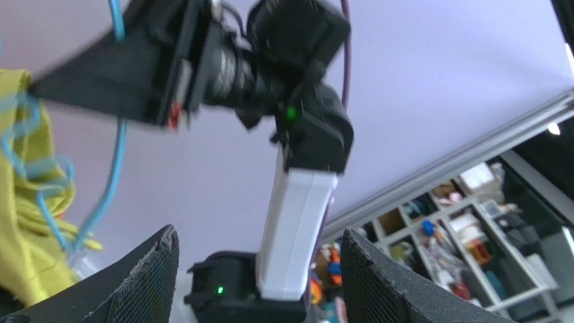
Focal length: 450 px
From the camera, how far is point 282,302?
50.9 cm
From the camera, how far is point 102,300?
8.3 cm
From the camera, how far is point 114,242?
84.0 cm
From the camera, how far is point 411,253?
511.8 cm
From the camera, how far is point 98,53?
28.6 cm
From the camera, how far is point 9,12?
66.2 cm
